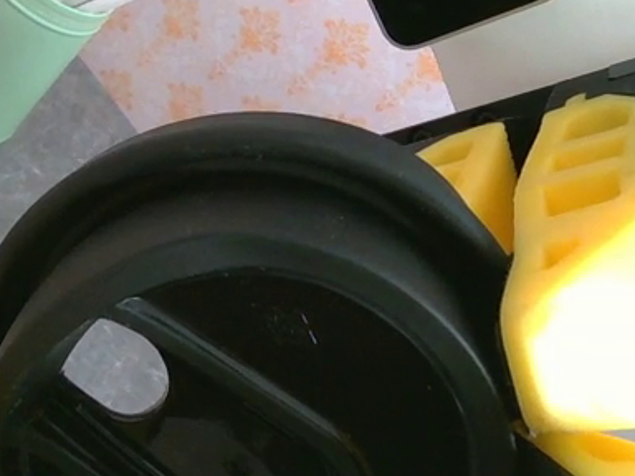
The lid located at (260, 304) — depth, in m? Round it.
Approximately 0.08m
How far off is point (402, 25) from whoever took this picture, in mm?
Approximately 154mm
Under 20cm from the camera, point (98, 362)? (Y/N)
N
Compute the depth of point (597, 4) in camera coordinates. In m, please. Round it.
Approximately 0.15m
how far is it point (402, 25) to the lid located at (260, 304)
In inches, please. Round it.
Approximately 4in
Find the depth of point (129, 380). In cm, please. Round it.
Approximately 50cm
